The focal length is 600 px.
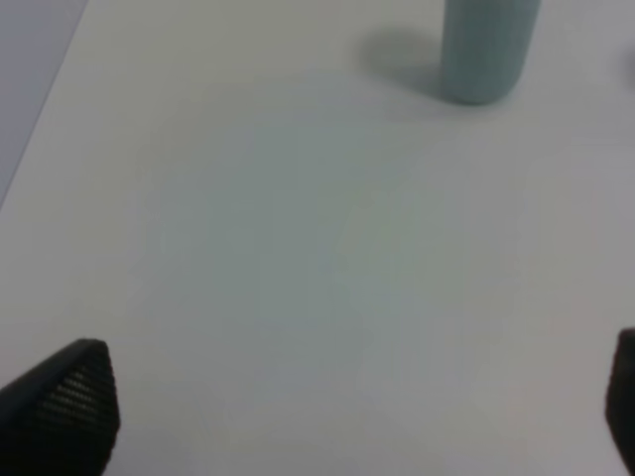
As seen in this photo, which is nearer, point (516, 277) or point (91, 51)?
point (516, 277)

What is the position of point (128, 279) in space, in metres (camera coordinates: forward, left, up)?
(0.393, 0.122, -0.030)

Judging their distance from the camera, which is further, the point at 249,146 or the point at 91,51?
the point at 91,51

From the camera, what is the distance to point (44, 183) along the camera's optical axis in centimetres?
45.7

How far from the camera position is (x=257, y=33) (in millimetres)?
558

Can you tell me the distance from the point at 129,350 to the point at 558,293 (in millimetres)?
255

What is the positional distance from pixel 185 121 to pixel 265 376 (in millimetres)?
239

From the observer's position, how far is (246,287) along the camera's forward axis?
381 millimetres

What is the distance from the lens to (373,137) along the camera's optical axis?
0.457 meters

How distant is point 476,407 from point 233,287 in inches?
6.33

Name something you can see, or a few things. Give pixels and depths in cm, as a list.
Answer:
- teal cup (486, 51): 42.4 cm

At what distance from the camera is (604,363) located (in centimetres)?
32.8

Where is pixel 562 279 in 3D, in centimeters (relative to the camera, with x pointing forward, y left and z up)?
(36.3, -14.7, -2.7)

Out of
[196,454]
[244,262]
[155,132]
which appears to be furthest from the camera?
[155,132]

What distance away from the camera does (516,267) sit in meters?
0.372

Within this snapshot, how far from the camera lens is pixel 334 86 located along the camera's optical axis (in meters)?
0.499

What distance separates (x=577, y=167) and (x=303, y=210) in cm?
19.1

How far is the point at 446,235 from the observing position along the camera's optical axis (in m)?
0.392
